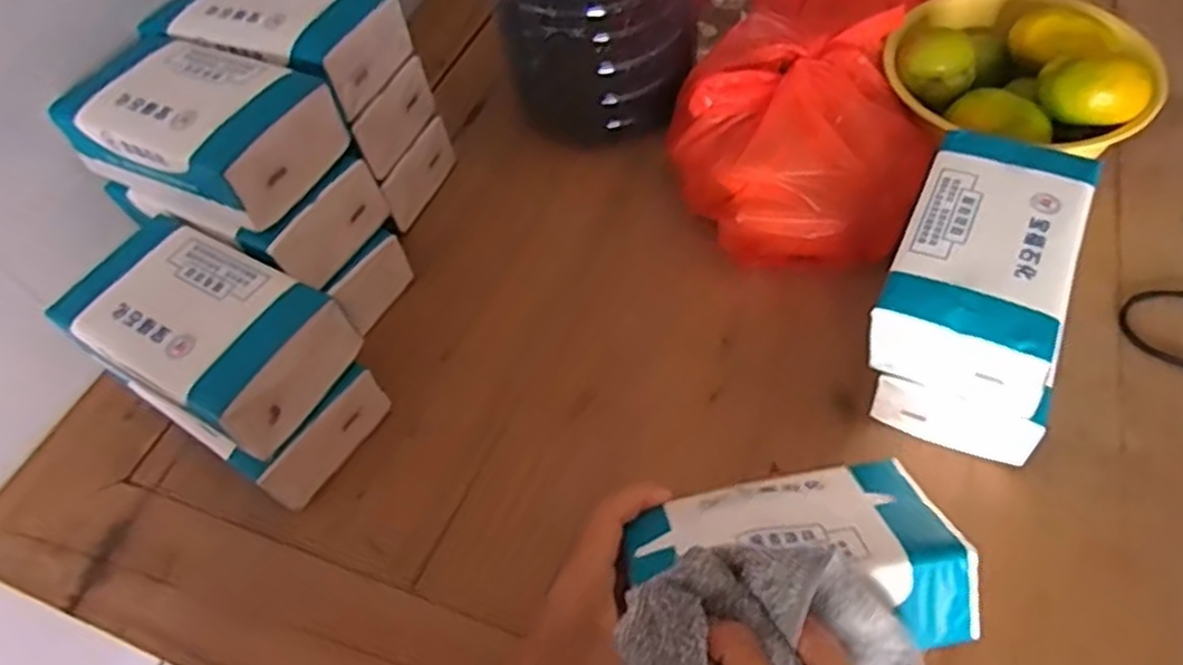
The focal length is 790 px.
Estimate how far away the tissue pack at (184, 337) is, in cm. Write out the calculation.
Edge pixels: (94, 267), (318, 405)
Physical size ≈ 15.9 cm
Size in the image = √((318 − 94)² + (405 − 267)²) = 263 px
Distance from the camera = focal length × physical size ÷ size in the image = 790 × 15.9 ÷ 263 = 47.8 cm
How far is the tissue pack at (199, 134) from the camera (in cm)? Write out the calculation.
Edge pixels: (60, 96), (330, 170)
Physical size ≈ 18.0 cm
Size in the image = √((330 − 60)² + (170 − 96)²) = 280 px
Distance from the camera = focal length × physical size ÷ size in the image = 790 × 18.0 ÷ 280 = 50.8 cm
